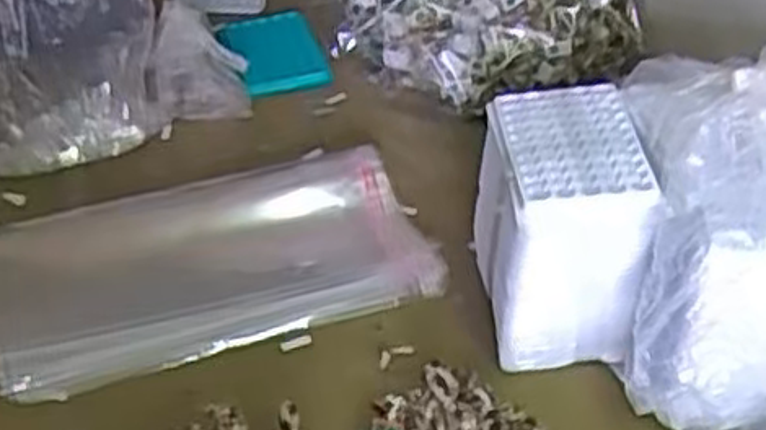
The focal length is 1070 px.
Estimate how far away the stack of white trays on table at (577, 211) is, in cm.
75.1
